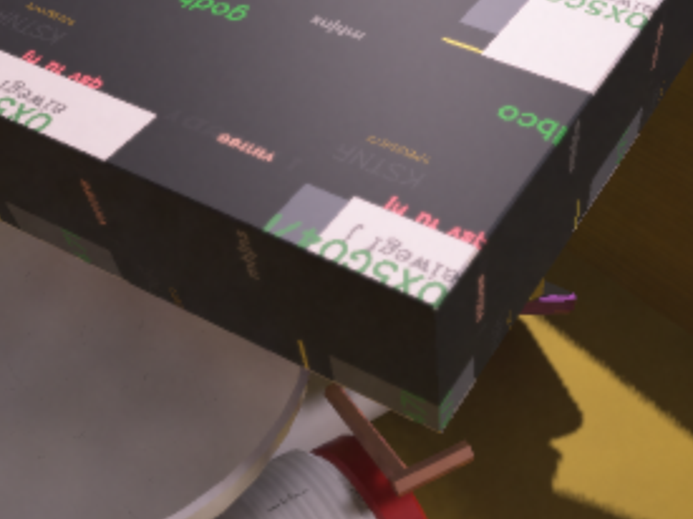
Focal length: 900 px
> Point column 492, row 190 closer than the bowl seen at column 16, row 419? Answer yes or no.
Yes.
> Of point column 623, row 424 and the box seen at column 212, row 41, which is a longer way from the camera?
Point column 623, row 424.
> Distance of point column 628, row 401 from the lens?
40.1 centimetres.
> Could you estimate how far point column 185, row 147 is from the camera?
24.4 centimetres.
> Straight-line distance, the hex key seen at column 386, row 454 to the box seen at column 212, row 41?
13.2 centimetres.
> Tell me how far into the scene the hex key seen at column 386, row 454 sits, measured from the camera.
27.6 centimetres.
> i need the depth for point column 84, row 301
33.8 centimetres.
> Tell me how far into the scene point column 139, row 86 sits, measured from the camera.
26.2 centimetres.
